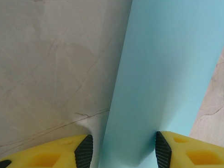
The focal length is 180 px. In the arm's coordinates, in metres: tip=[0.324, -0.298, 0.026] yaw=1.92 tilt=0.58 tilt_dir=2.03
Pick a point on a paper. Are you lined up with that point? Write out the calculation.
Paper: at (183, 44)
Spot straight below the gripper: (122, 140)
Error right in the image ≈ 0.039 m
Error up in the image ≈ 0.044 m
Image right, in the arm's axes = (cos(yaw), sin(yaw)) = (cos(1.92), sin(1.92)) = (-0.342, 0.940)
Image up, in the arm's axes = (-sin(yaw), cos(yaw)) = (-0.940, -0.342)
Move = error right × image right + error up × image up = 0.039 × (-0.342, 0.940) + 0.044 × (-0.940, -0.342) = (-0.055, 0.022) m
Target = tip + move = (0.324, -0.298) + (-0.055, 0.022) = (0.269, -0.276) m
Length of the move = √((-0.055)² + 0.022²) = 0.059 m
Lined up (within 0.02 m)? 0.059 ≥ 0.02, so no
